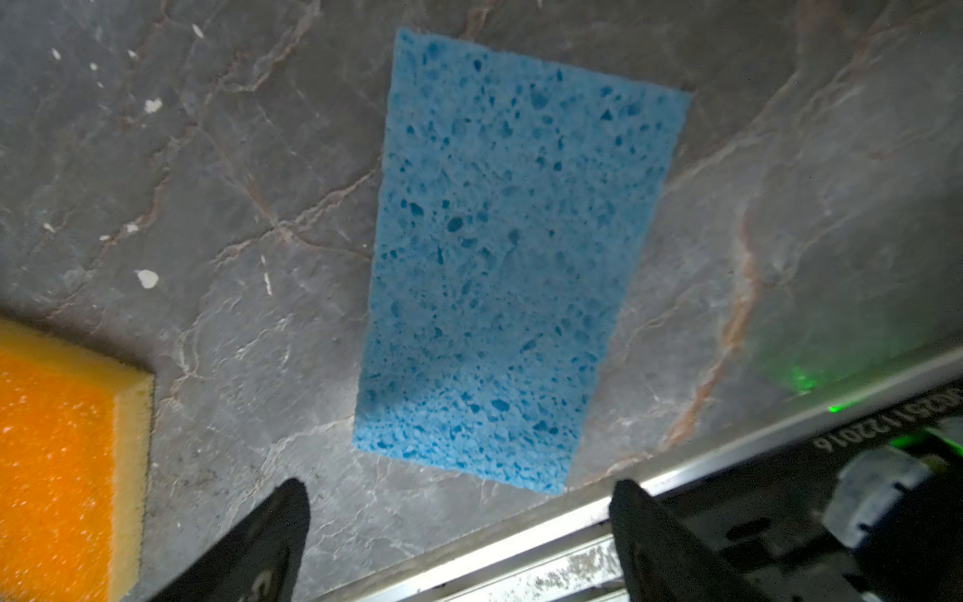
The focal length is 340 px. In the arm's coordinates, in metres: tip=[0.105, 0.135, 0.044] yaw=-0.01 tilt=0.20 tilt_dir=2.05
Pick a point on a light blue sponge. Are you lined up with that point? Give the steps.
Light blue sponge: at (521, 260)
Going straight down, the gripper lands at: (462, 439)
Offset right in the image ≈ 0.017 m
Offset up in the image ≈ 0.058 m
Image right, in the arm's axes = (cos(yaw), sin(yaw)) = (cos(-0.01), sin(-0.01)) = (1.000, -0.010)
Image up, in the arm's axes = (-sin(yaw), cos(yaw)) = (0.010, 1.000)
Move = offset right · image right + offset up · image up = 0.017 · (1.000, -0.010) + 0.058 · (0.010, 1.000) = (0.018, 0.058) m
New position = tip + move = (0.105, 0.135) + (0.018, 0.058) = (0.123, 0.193) m
Distance to move = √(0.018² + 0.058²) = 0.061 m
Lined up (within 0.02 m)? 0.061 ≥ 0.02, so no
